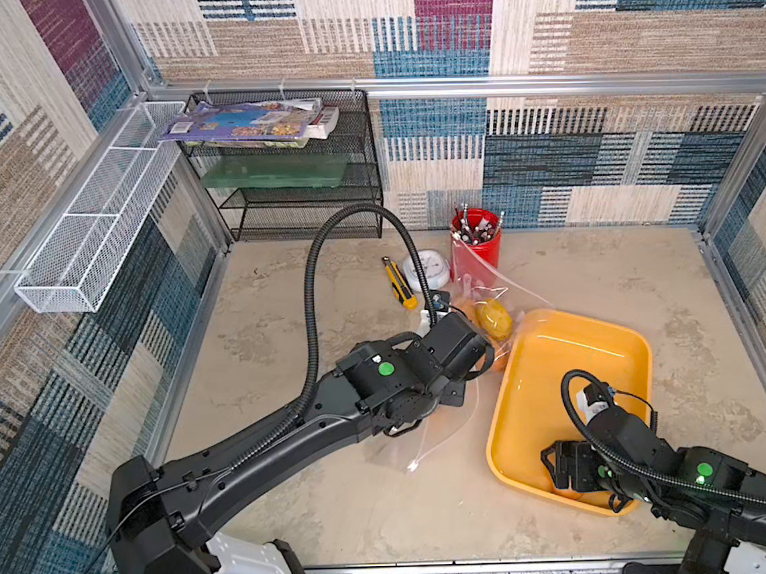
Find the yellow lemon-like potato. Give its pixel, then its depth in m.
(494, 318), 0.956 m
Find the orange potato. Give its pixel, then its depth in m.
(465, 303), 0.984 m
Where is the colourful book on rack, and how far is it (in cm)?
(274, 122), 83.1 cm
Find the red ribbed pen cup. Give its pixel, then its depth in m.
(475, 233), 1.015 m
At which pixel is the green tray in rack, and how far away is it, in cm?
(280, 171), 99.9 cm
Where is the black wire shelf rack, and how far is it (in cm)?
(288, 163), 105.3 cm
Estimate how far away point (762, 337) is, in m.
1.080
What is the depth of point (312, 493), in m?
0.865
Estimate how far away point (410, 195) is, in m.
1.187
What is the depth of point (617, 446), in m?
0.600
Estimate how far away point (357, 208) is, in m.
0.567
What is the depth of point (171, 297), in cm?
104.9
